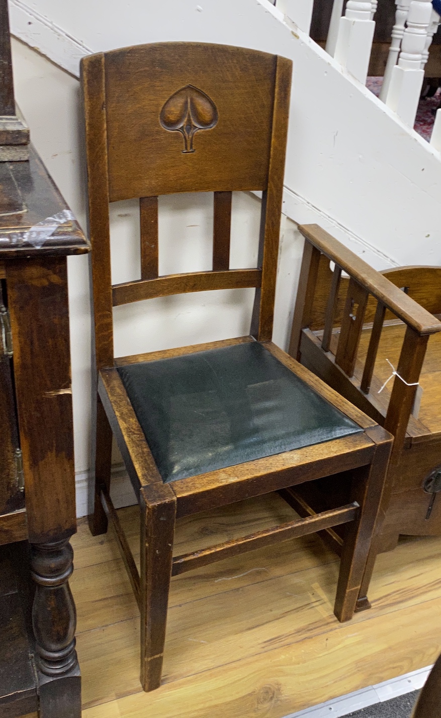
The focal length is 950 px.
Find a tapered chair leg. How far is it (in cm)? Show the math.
Position in the image: (154, 576)
Edges: (150, 690), (159, 483)
Span in pixels = √((159 - 150)² + (690 - 483)²) = 207 px
True span ≈ 35.9 cm
Distance = focal length · true span / span in pixels = 950 · 35.9 / 207 = 164.8 cm
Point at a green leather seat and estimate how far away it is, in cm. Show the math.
Position in the image: (226, 409)
Edges: (133, 406), (361, 430)
Span in pixels = √((361 - 133)² + (430 - 406)²) = 229 px
True span ≈ 42.6 cm
Distance = focal length · true span / span in pixels = 950 · 42.6 / 229 = 176.7 cm
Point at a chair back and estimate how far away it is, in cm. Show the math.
Position in the image: (182, 154)
Edges: (110, 364), (196, 45)
Span in pixels = √((196 - 110)² + (364 - 45)²) = 330 px
True span ≈ 62.8 cm
Distance = focal length · true span / span in pixels = 950 · 62.8 / 330 = 180.8 cm
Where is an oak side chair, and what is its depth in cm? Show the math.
Position in the image: (212, 384)
Edges: (157, 686), (172, 47)
Span in pixels = √((172 - 157)² + (686 - 47)²) = 639 px
True span ≈ 119.5 cm
Distance = focal length · true span / span in pixels = 950 · 119.5 / 639 = 177.7 cm
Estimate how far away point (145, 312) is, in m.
2.052
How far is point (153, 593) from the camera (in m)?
1.675
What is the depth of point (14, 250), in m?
1.242
